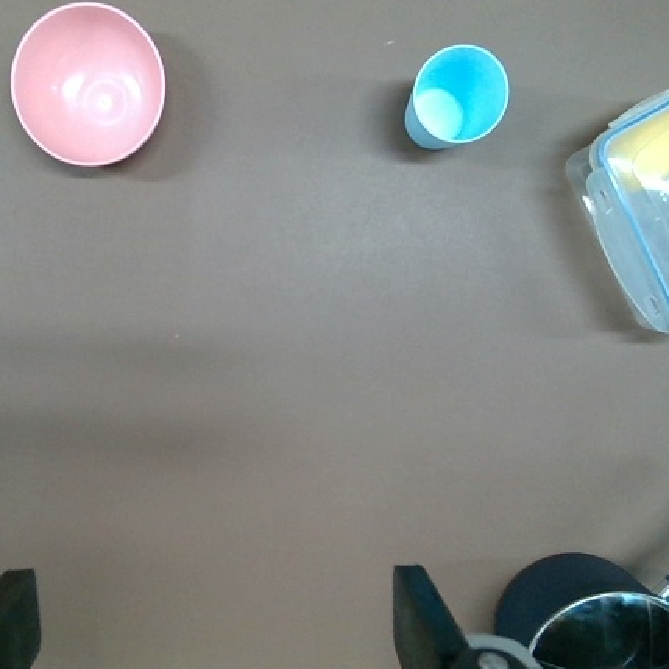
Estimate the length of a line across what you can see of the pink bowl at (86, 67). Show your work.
True span ≈ 13.6 cm
Edges: (11, 84), (164, 84)
Span in pixels = 164 - 11 = 153 px
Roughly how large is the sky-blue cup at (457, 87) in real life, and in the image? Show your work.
True span ≈ 8.7 cm
Edges: (457, 46), (457, 144)
Span in pixels = 144 - 46 = 98 px
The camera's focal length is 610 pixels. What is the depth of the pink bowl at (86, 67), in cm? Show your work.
Distance = focal length * true span / span in pixels = 610 * 13.6 / 153 = 54.2 cm
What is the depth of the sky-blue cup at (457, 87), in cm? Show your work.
Distance = focal length * true span / span in pixels = 610 * 8.7 / 98 = 54.2 cm
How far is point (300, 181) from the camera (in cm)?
58.1
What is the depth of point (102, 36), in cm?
54.5
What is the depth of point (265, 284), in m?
0.596
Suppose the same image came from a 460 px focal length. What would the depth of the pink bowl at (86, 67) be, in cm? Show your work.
Distance = focal length * true span / span in pixels = 460 * 13.6 / 153 = 40.9 cm
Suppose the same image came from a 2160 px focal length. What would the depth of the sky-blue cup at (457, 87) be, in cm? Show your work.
Distance = focal length * true span / span in pixels = 2160 * 8.7 / 98 = 191.8 cm
